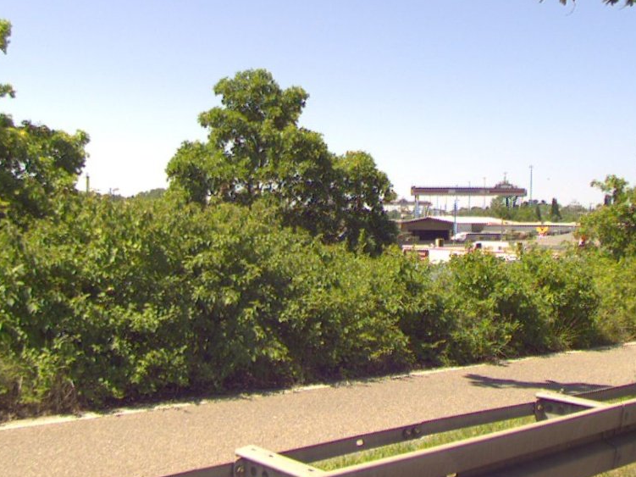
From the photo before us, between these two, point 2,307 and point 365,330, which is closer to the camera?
point 2,307

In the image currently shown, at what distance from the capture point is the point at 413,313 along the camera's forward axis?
955 centimetres

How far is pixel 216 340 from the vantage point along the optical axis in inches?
300

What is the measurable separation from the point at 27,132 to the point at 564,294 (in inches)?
290

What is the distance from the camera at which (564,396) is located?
802 centimetres

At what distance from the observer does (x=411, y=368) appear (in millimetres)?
9066

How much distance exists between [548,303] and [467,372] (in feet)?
10.2

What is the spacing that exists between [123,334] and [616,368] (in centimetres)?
580

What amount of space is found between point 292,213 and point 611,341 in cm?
762

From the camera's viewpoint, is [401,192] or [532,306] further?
[401,192]

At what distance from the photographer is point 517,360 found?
10.1 meters

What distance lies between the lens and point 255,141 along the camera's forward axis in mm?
16983

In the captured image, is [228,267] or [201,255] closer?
[201,255]

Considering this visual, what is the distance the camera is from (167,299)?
23.3 feet

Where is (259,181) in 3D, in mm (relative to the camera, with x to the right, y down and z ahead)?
(-1098, -997, 15399)

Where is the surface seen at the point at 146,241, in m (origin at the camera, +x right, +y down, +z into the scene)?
(-1.50, 0.02, 7.21)

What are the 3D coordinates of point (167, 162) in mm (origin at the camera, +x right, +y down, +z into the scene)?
(-2855, -1379, 15664)

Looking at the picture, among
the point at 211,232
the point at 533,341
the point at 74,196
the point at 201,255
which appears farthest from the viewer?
the point at 533,341

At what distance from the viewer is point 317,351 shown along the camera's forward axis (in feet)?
27.6

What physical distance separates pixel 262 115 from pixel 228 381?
33.0ft

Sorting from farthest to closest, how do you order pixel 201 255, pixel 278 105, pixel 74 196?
pixel 278 105 > pixel 74 196 > pixel 201 255

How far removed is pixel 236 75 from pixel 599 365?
365 inches

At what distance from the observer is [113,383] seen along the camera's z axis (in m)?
6.51
